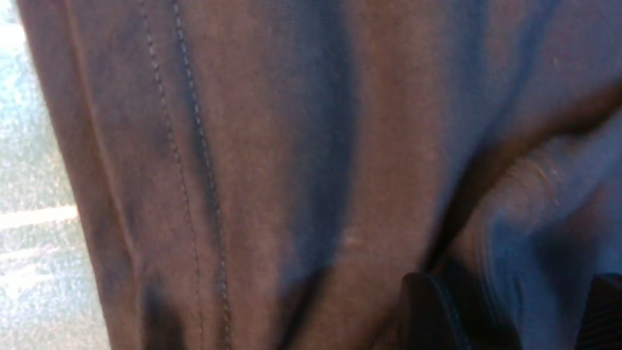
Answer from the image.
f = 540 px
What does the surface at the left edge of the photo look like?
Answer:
pale grey and shiny
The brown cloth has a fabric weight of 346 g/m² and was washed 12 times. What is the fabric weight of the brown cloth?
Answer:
346 g/m²
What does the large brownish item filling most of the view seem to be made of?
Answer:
fabric
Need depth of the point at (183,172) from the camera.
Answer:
11.9 cm
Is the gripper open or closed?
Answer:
open
